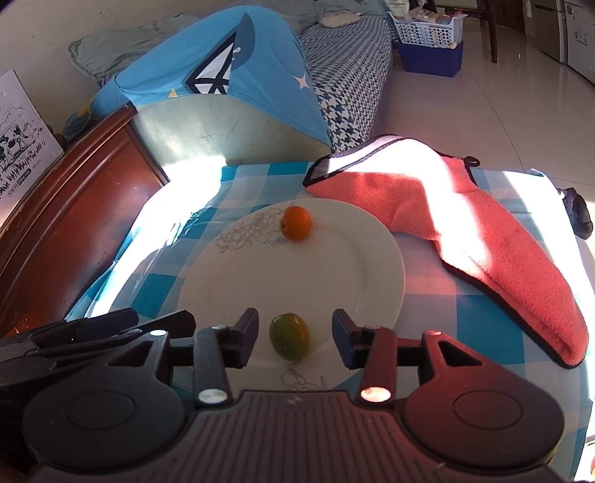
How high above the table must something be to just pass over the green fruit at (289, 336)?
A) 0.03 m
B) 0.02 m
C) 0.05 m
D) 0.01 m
A) 0.03 m
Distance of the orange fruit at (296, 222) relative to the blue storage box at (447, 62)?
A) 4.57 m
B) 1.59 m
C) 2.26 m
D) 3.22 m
B) 1.59 m
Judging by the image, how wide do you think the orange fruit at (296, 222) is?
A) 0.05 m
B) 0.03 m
B) 0.03 m
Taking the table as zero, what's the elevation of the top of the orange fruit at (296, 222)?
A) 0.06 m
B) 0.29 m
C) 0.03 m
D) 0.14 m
C) 0.03 m
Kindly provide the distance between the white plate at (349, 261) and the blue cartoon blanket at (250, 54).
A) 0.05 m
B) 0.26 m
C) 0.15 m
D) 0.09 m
B) 0.26 m
